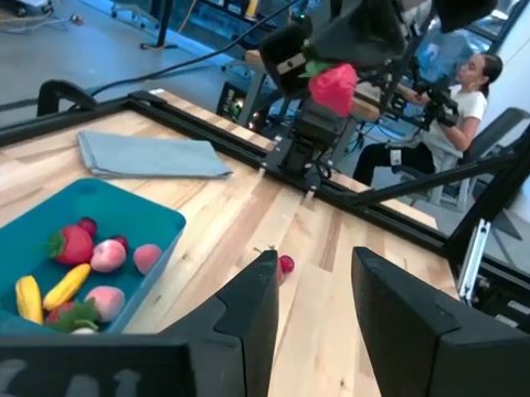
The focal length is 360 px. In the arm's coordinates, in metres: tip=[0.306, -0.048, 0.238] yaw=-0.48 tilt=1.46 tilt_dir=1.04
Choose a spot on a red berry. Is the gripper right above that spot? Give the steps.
Red berry: at (335, 85)
Spot straight below the gripper: below the picture
Gap right in the picture: about 0.010 m
Gap up in the picture: about 0.152 m
Picture right, in the arm's axes = (cos(yaw), sin(yaw)) = (cos(-0.48), sin(-0.48)) = (0.887, -0.462)
Picture up, in the arm's axes = (-sin(yaw), cos(yaw)) = (0.462, 0.887)
Move = gap right * picture right + gap up * picture up = 0.010 * (0.887, -0.462) + 0.152 * (0.462, 0.887) = (0.079, 0.130) m
New position = tip + move = (0.306, -0.048) + (0.079, 0.130) = (0.385, 0.082) m
Distance to move = sqrt(0.079^2 + 0.130^2) = 0.152 m
Lined up (within 0.02 m)? 0.152 >= 0.02, so no
